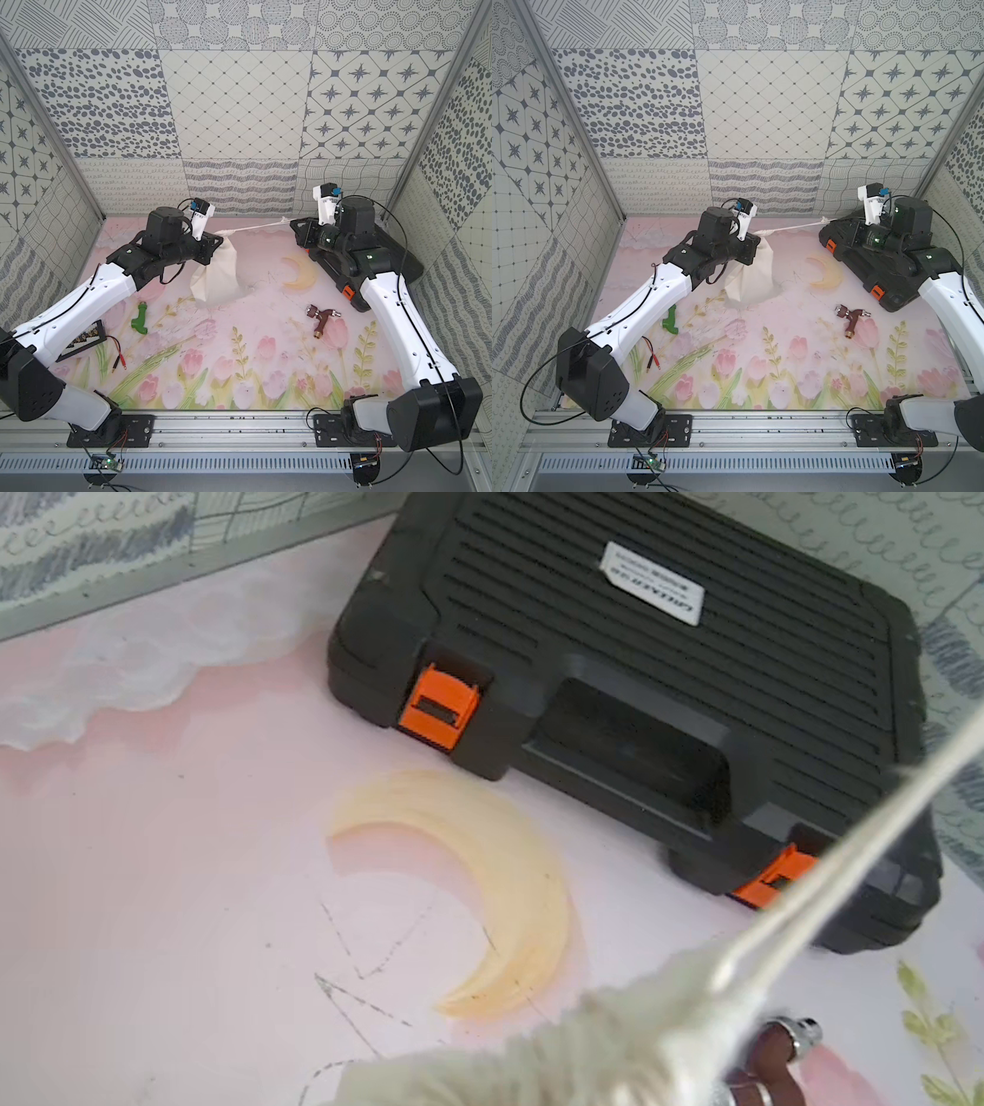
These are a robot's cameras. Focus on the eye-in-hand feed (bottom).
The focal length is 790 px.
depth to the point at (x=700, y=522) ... 62.8 cm
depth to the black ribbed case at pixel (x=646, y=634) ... 53.4 cm
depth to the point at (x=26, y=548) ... 44.3 cm
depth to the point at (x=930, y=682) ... 69.5 cm
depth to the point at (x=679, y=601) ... 56.2 cm
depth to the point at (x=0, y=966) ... 34.1 cm
